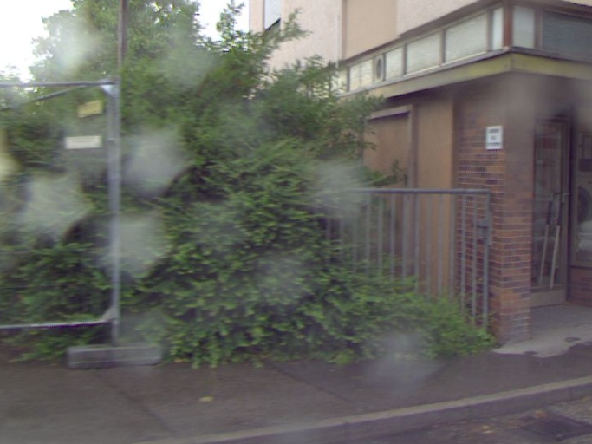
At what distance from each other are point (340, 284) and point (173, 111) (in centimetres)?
204

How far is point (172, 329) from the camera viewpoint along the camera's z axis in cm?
685

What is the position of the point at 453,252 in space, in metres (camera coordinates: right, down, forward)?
(1.57, 0.29, 8.49)

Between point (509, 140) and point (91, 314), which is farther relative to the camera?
point (509, 140)

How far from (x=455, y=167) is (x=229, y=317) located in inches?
110

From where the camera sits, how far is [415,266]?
9231mm

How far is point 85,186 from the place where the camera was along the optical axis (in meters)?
7.10

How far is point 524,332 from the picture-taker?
25.8 ft

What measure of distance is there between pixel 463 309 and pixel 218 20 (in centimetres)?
377

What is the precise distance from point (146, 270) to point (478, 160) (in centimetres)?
322

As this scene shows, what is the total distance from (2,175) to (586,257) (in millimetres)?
6238

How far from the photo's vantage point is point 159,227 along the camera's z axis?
7.02 metres

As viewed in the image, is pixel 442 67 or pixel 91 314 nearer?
pixel 91 314

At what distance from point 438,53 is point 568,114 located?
71.3 inches

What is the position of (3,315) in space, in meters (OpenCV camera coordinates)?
(-2.49, 0.76, 7.35)

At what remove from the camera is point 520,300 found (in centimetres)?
785

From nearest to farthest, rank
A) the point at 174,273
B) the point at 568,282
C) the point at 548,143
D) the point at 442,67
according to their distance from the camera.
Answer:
the point at 174,273
the point at 442,67
the point at 568,282
the point at 548,143

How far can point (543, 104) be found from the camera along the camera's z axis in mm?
9375

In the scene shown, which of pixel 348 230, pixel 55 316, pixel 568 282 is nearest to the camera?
pixel 55 316

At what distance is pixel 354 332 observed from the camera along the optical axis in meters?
7.12

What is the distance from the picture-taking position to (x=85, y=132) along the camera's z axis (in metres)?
6.59

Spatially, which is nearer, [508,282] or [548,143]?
[508,282]

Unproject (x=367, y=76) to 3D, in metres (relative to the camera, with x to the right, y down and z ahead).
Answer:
(0.93, -1.84, 11.15)
